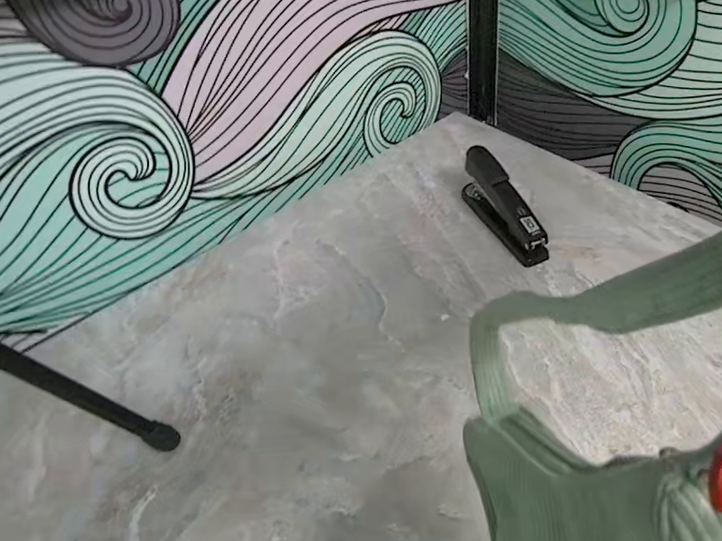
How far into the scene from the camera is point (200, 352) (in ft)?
2.025

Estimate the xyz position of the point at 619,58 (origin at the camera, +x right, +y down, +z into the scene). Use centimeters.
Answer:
(32.2, -25.2, 74.4)

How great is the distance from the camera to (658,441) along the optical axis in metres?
0.472

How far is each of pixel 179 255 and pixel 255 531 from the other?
327 millimetres

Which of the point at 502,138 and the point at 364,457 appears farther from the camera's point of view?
the point at 502,138

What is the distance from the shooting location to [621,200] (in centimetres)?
72.2

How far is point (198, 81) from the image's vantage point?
2.243 ft

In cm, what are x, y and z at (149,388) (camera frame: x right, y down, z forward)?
(-16.2, 9.3, 59.3)

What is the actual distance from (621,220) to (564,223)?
7.0 centimetres

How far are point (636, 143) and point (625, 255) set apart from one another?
210 millimetres

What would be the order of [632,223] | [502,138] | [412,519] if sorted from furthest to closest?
[502,138], [632,223], [412,519]

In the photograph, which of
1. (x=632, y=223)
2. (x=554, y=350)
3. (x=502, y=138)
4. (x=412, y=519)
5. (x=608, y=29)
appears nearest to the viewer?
(x=412, y=519)

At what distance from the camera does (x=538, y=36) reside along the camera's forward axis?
823 millimetres

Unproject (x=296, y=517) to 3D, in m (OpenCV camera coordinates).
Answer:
(-0.040, 0.166, 0.480)

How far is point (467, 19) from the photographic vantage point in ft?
2.855

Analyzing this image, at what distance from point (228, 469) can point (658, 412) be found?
0.344 meters

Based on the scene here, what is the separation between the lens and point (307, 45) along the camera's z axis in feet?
2.428

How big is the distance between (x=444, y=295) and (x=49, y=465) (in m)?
0.332

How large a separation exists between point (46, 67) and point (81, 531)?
0.338m

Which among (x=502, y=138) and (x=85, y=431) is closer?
(x=85, y=431)

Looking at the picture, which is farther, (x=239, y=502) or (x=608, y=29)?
(x=608, y=29)

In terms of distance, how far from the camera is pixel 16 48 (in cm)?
58.5

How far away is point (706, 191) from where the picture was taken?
2.371 ft
